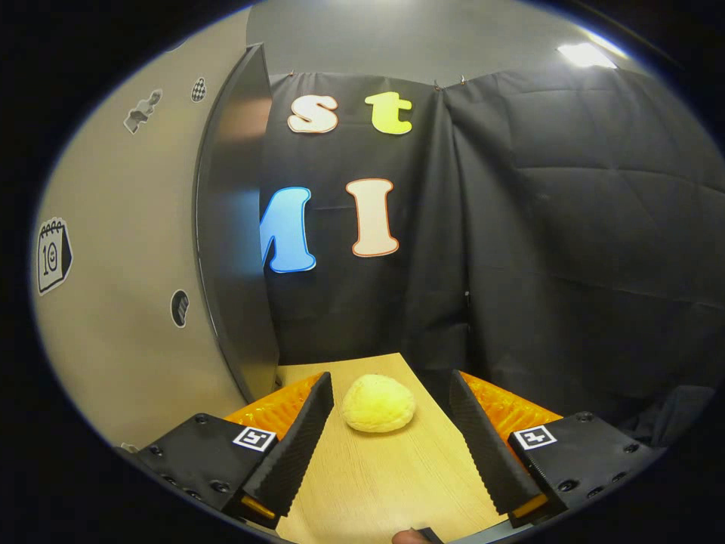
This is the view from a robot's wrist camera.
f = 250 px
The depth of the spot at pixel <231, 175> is 327mm.
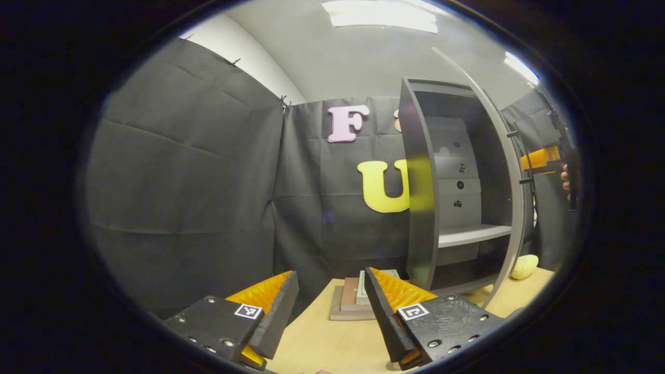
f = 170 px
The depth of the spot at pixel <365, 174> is 925mm.
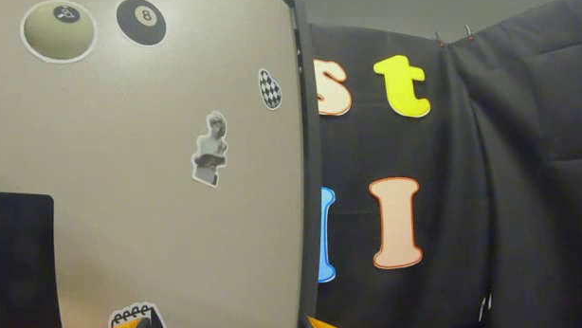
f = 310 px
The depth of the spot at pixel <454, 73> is 999mm.
